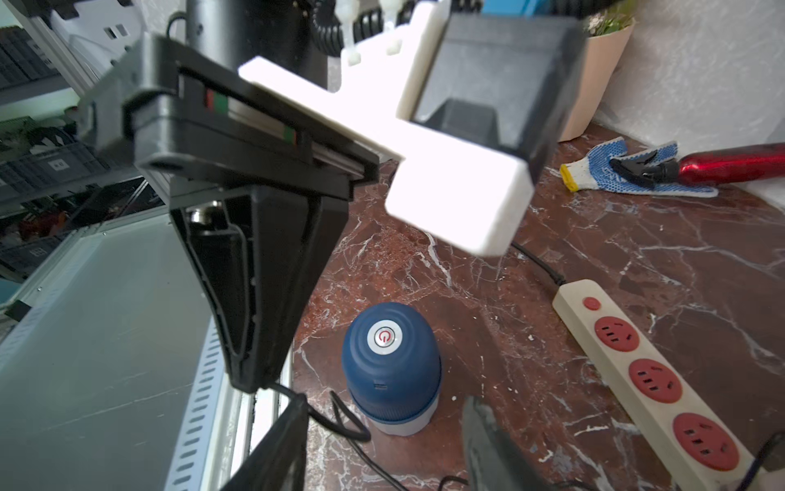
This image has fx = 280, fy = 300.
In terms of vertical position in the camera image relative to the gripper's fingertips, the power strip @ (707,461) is further down.
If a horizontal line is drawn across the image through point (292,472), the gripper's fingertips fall above it.
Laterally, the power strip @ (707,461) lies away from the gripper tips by 24.3cm right.
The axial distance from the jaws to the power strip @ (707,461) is 5.8cm.
